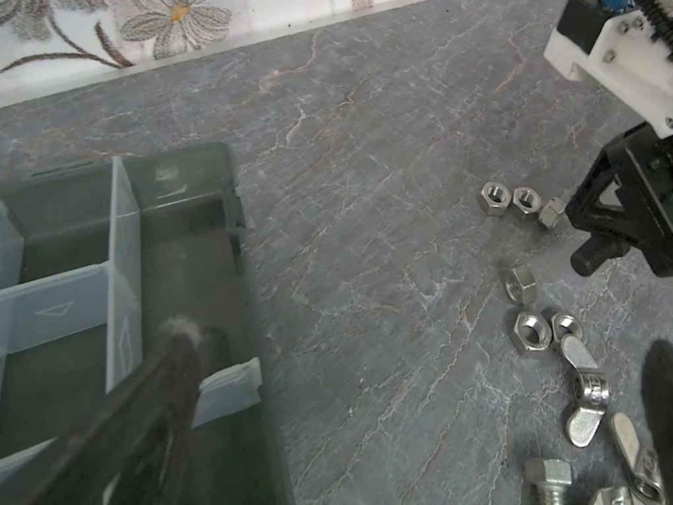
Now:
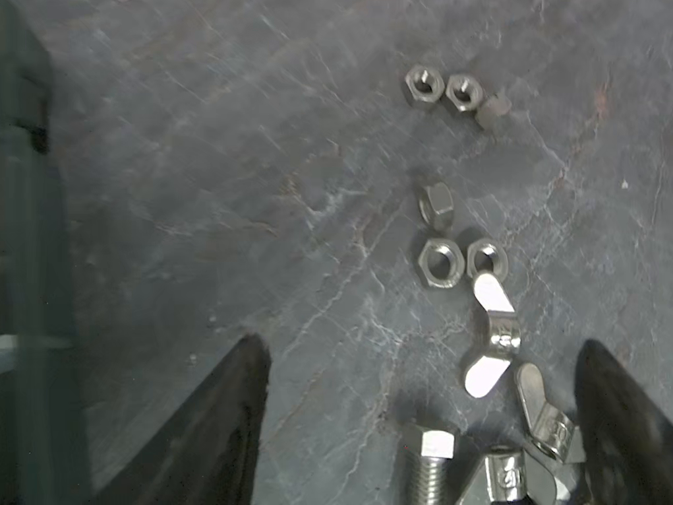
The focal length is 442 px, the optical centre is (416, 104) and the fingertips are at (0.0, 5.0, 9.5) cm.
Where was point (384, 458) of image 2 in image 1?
[511, 499]
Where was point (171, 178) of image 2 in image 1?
[319, 273]
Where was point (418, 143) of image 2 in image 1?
[497, 242]
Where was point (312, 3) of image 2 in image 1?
[403, 144]
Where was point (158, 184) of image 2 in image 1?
[311, 278]
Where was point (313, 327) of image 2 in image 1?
[438, 387]
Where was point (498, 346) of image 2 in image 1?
[591, 397]
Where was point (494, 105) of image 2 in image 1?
[551, 208]
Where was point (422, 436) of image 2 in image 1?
[543, 464]
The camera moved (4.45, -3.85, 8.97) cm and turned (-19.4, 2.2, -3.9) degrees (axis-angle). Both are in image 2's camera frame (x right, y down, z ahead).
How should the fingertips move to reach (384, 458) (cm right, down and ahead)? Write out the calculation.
In image 1: (511, 499)
Lens distortion: small
With the camera's turn undone = (511, 499) rotated by (19.4, -2.2, 3.9) degrees = (459, 288)
Parallax in y = 288 - 458 = -170 px
Pixels from centre = 288 - 104 = 184 px
Depth = (focal length * move down - pixels from centre * move ahead) / parallax = (442 * (-3.85) - 184 * 8.97) / (-170) = (-1701.7 - 1650.48) / (-170) = -3352.18 / (-170) = 19.7 cm
Right of the camera ≈ -1.5 cm
Down from the camera ≈ 14.8 cm
Offset = (right, down, depth) - fingertips = (-1.5, 14.8, 19.7) - (0.0, 5.0, 9.5) = (-1.5, 9.8, 10.2) cm
Would the fingertips close on that exact spot? no
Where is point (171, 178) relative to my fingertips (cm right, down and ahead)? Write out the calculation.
In image 1: (319, 273)
Lens distortion: small
With the camera's turn undone = (319, 273) rotated by (19.4, -2.2, 3.9) degrees = (302, 110)
Parallax in x = 302 - 171 = 131 px
Pixels from centre = 302 - 416 = -114 px
Depth = (focal length * move right - pixels from centre * move ahead) / parallax = (442 * 4.45 - (-114) * 8.97) / 131 = (1966.9 - (-1022.58)) / 131 = 2989.48 / 131 = 22.8 cm
Right of the camera ≈ -12.7 cm
Down from the camera ≈ 3.6 cm
Offset = (right, down, depth) - fingertips = (-12.7, 3.6, 22.8) - (0.0, 5.0, 9.5) = (-12.7, -1.4, 13.3) cm
Would the fingertips close on that exact spot? no
